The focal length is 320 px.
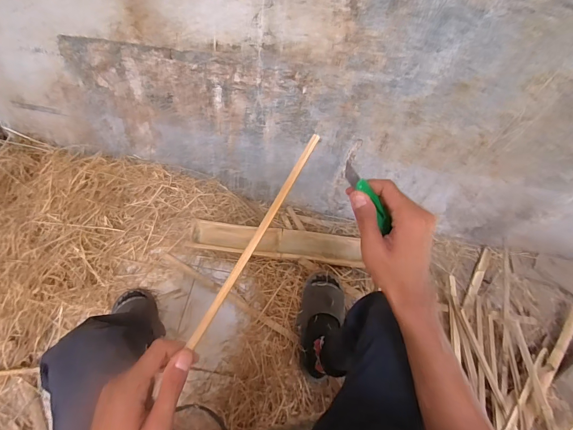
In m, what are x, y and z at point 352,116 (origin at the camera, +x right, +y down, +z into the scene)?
(0.178, -0.272, 0.885)

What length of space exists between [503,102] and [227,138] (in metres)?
0.728

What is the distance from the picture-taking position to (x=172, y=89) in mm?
868

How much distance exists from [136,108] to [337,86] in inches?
23.40

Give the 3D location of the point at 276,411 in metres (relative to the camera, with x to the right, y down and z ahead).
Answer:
(-0.030, 0.492, 0.843)

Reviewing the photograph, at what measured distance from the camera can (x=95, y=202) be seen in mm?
1034

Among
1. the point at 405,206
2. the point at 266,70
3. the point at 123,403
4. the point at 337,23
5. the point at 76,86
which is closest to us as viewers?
the point at 123,403

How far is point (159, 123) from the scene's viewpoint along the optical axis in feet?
3.184

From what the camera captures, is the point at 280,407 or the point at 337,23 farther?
the point at 280,407

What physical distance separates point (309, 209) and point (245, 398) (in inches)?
25.56

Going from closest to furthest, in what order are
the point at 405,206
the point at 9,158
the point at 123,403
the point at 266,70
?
1. the point at 123,403
2. the point at 405,206
3. the point at 266,70
4. the point at 9,158

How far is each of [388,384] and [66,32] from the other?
1.028 metres

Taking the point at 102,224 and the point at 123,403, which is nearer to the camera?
the point at 123,403

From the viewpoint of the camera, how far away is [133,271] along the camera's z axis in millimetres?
1007

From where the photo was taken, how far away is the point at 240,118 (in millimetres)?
917

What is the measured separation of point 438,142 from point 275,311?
675 mm

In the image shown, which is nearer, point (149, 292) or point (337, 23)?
point (337, 23)

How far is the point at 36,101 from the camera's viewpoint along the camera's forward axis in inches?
37.18

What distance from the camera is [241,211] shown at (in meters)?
1.168

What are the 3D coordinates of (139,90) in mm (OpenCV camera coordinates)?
(-421, -357, 872)

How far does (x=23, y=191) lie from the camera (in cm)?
104.9

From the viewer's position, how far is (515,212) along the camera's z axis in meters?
1.103

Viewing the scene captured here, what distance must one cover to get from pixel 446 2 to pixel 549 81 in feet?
1.028
